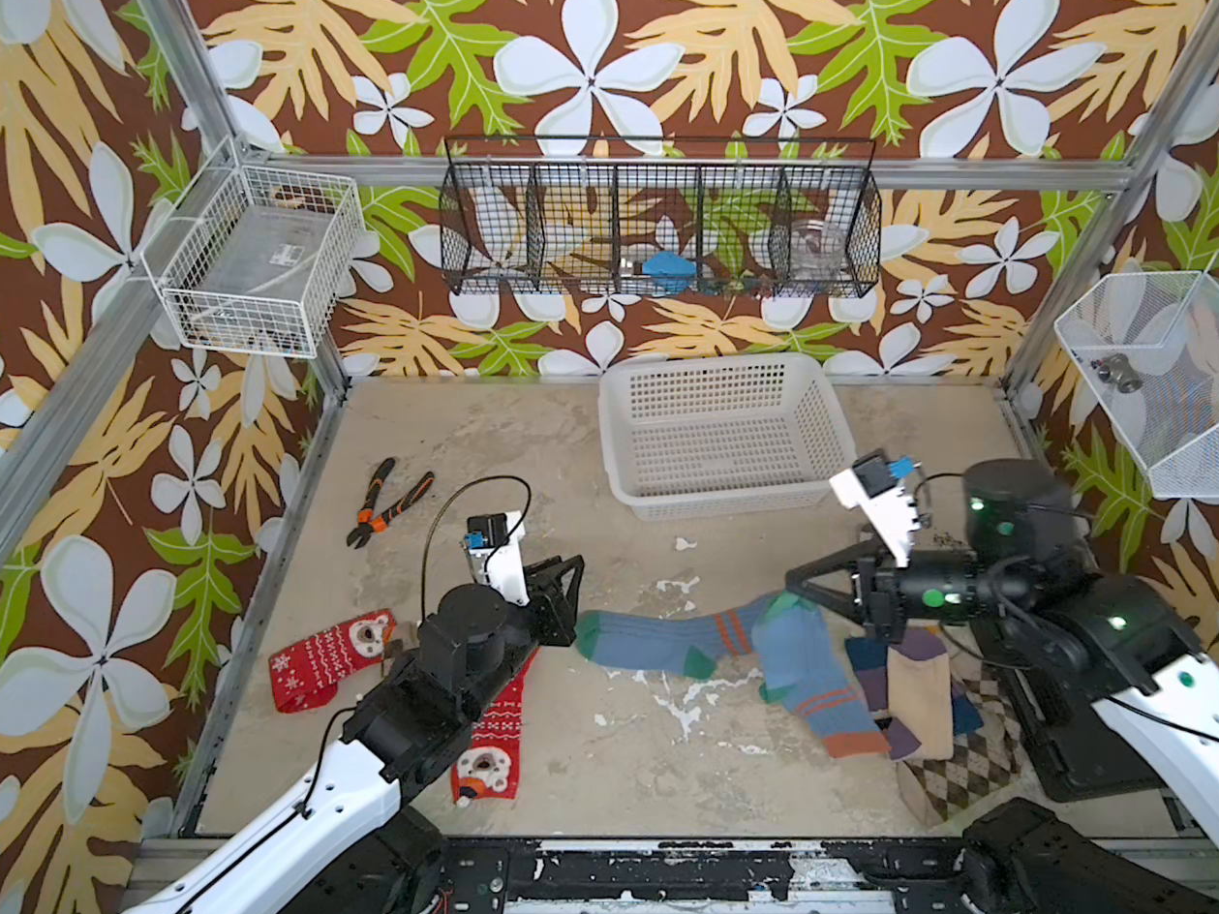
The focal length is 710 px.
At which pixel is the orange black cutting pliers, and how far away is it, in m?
(370, 517), 1.043 m
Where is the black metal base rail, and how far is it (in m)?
(502, 884), 0.753 m
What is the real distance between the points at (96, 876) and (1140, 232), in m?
1.449
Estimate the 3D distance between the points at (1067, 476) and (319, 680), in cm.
113.6
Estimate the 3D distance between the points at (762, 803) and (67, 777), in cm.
70.3
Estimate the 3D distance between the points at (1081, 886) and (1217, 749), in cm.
23.5
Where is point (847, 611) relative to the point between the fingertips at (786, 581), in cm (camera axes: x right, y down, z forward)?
4.4, 1.9, -3.8
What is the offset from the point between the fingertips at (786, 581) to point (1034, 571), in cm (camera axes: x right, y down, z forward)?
14.5, -3.2, -14.1
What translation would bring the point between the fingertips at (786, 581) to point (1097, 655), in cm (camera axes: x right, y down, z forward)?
16.3, 1.5, -18.0
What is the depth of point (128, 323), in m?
0.711
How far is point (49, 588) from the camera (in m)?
0.654
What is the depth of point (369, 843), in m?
0.648
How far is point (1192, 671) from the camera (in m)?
0.452
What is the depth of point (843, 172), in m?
0.930
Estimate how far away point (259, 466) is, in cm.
103.3
